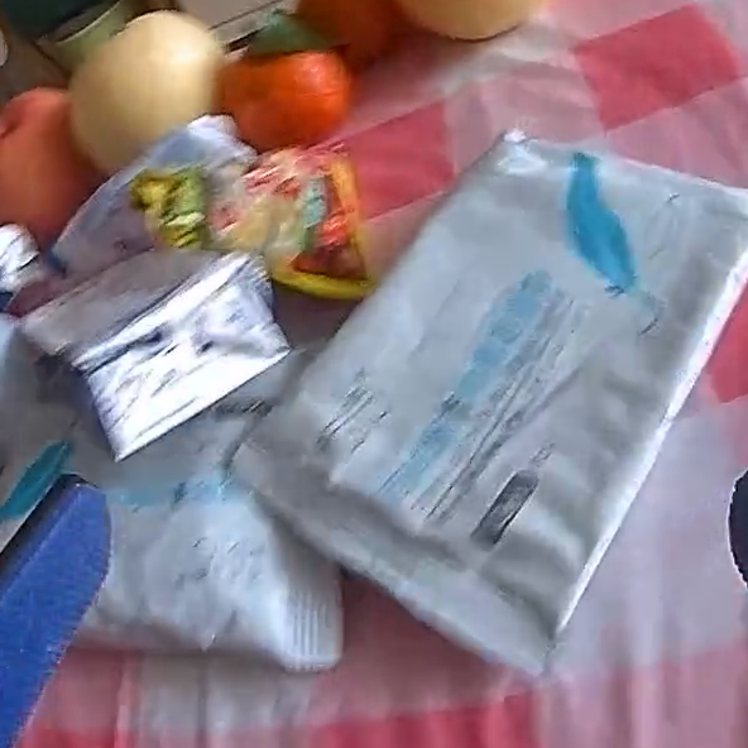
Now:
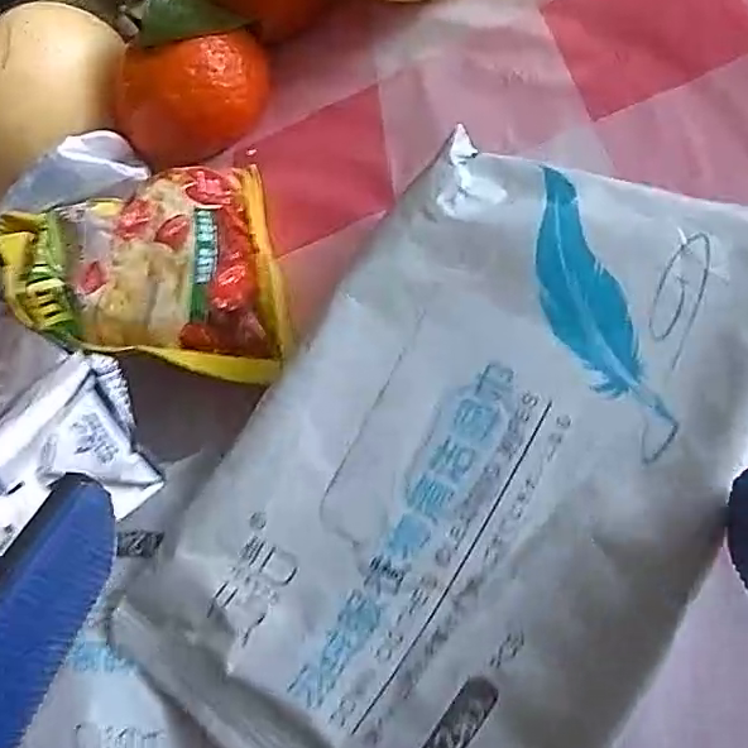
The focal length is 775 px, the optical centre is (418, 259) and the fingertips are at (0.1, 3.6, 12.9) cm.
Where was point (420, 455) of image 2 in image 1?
[482, 330]
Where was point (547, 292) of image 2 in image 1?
[575, 226]
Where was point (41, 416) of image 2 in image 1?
[202, 291]
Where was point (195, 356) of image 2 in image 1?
[304, 278]
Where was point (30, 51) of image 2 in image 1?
[163, 47]
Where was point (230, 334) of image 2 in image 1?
[332, 264]
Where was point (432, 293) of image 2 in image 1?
[495, 224]
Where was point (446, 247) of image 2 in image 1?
[506, 193]
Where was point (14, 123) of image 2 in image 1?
[147, 102]
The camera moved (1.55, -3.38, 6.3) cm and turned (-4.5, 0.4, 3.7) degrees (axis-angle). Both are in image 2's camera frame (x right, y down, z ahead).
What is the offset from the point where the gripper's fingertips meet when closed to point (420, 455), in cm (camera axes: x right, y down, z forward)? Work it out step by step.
Match in image 1: (482, 330)
Lens distortion: small
Corrected for the turn = (482, 330) rotated by (4.5, -0.4, -3.7) degrees = (479, 265)
Parallax in y = 265 − 455 = -190 px
Pixels from centre = 265 − 259 = 6 px
Depth = (focal length × move down − pixels from centre × move ahead) / parallax = (775 × (-3.38) − 6 × 6.3) / (-190) = (-2619.5 − 37.8) / (-190) = -2657.3 / (-190) = 14.0 cm
Right of the camera = (x − centre x) × depth / focal length = (420 − 418) × 14.0 / 775 = 0.0 cm
Down from the camera = (y − centre y) × depth / focal length = (455 − 259) × 14.0 / 775 = 3.5 cm
Offset = (right, down, depth) − fingertips = (0.0, 3.5, 14.0) − (0.1, 3.6, 12.9) = (-0.1, -0.1, 1.1) cm
Between the fingers? maybe
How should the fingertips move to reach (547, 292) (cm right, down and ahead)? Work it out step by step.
Match in image 1: (575, 226)
Lens distortion: small
Corrected for the turn = (575, 226) rotated by (4.5, -0.4, -3.7) degrees = (566, 155)
Parallax in y = 155 − 292 = -137 px
Pixels from centre = 155 − 259 = -104 px
Depth = (focal length × move down − pixels from centre × move ahead) / parallax = (775 × (-3.38) − (-104) × 6.3) / (-137) = (-2619.5 − (-655.2)) / (-137) = -1964.3 / (-137) = 14.3 cm
Right of the camera = (x − centre x) × depth / focal length = (547 − 418) × 14.3 / 775 = 2.4 cm
Down from the camera = (y − centre y) × depth / focal length = (292 − 259) × 14.3 / 775 = 0.6 cm
Offset = (right, down, depth) − fingertips = (2.4, 0.6, 14.3) − (0.1, 3.6, 12.9) = (2.3, -3.0, 1.4) cm
Between the fingers? no
